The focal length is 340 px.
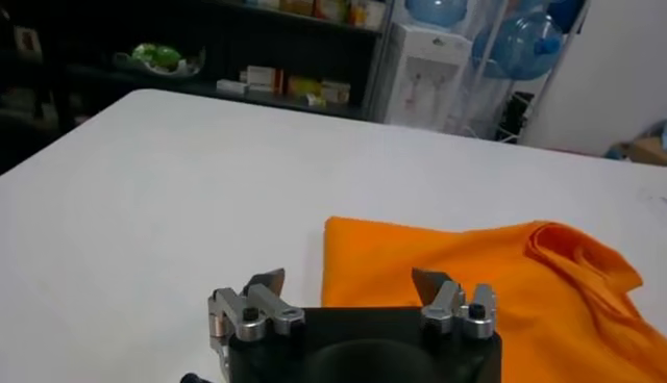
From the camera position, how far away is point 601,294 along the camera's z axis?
0.278 m

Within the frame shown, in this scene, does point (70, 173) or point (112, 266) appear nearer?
point (112, 266)

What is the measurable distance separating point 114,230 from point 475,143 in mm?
560

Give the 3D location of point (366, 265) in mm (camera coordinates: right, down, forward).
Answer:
(23, 56, 269)

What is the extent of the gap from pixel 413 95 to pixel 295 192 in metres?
1.307

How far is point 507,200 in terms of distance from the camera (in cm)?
45.2

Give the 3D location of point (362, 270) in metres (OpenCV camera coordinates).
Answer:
(0.020, 0.058, 0.265)

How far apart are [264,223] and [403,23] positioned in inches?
58.43

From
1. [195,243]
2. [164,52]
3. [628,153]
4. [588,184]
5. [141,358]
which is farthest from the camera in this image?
[628,153]

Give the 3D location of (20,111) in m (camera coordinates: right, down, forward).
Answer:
(-1.594, -0.417, 1.707)

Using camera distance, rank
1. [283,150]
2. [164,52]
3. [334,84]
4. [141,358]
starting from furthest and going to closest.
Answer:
1. [334,84]
2. [164,52]
3. [283,150]
4. [141,358]

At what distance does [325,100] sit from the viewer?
68.09 inches

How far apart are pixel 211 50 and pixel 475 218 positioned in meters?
1.715

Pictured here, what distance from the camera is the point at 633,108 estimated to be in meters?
2.024

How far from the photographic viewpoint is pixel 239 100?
62.47 inches

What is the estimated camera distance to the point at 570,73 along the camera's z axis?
1.889 m

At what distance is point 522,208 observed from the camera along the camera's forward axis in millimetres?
440

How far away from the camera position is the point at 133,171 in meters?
0.361

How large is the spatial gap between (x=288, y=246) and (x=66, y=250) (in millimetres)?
171

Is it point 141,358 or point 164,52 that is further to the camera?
point 164,52

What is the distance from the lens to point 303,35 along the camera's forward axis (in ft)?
5.597

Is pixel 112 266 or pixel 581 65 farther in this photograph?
pixel 581 65

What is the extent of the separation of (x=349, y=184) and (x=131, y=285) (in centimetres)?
24.9
